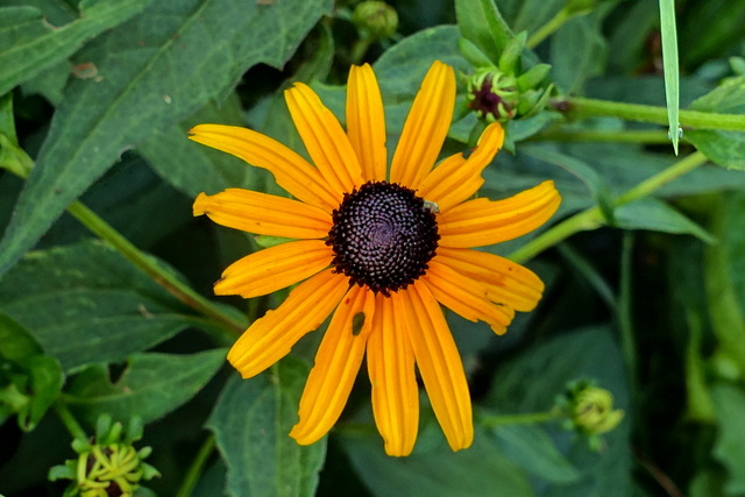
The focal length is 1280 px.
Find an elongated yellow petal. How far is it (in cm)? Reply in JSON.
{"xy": [439, 366], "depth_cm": 18.9}
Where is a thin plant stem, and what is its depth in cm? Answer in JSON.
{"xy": [595, 212], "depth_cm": 22.2}
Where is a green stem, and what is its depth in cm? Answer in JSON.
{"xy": [142, 260], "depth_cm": 20.4}
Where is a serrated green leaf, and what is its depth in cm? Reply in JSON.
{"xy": [142, 385], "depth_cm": 20.6}
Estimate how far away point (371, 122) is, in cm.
18.7
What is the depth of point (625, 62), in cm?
29.0
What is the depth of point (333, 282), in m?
0.19
